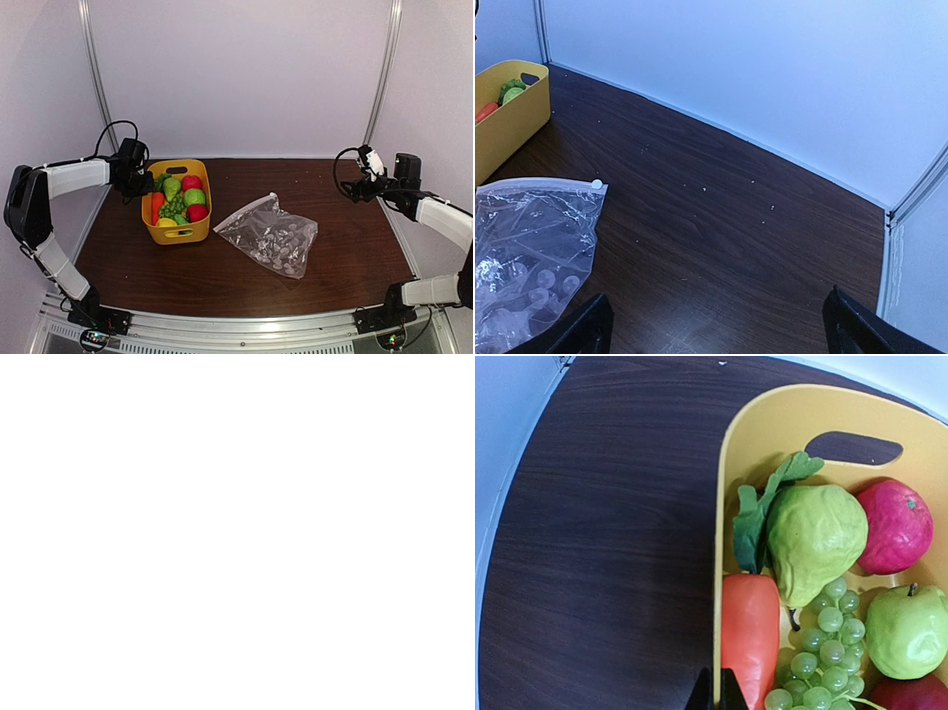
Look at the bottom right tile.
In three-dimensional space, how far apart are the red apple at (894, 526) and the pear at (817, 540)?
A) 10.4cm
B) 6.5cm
B

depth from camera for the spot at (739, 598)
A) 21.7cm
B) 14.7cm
B

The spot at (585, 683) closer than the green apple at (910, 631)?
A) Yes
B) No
B

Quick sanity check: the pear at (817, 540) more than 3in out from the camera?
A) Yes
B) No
A

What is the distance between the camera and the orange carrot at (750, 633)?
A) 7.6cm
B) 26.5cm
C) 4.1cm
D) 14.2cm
D

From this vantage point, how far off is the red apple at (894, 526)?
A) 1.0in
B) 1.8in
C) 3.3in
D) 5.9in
D

